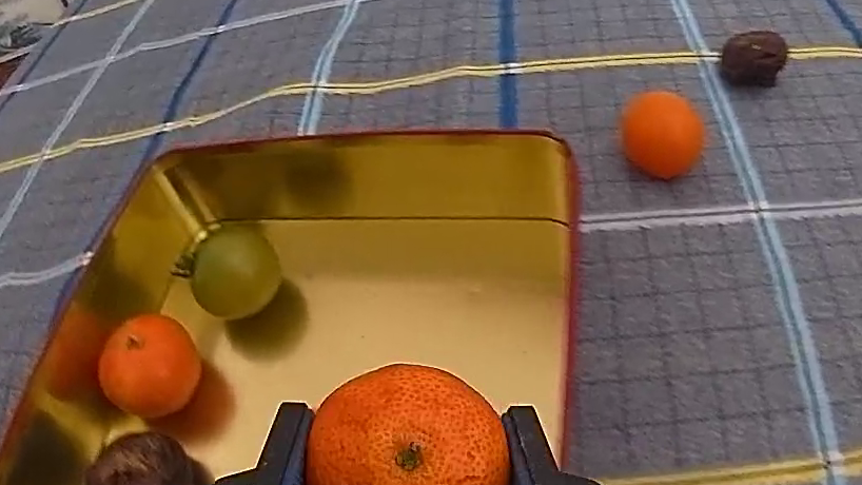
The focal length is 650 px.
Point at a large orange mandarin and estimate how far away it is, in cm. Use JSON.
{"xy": [407, 468], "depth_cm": 9.1}
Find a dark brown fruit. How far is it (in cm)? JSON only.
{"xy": [140, 484], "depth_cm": 19.3}
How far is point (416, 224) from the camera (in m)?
0.269
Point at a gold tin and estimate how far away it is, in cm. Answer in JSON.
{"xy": [402, 299], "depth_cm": 24.8}
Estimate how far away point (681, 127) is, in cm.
23.8
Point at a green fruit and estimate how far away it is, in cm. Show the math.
Location: (238, 273)
Opposite edges: (212, 228), (256, 316)
Apparent size = sqrt((256 - 212)^2 + (316 - 228)^2) = 98 px
True size ≈ 3.8 cm
Depth = focal length * true size / apparent size = 650 * 3.8 / 98 = 25.2 cm
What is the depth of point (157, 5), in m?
0.500
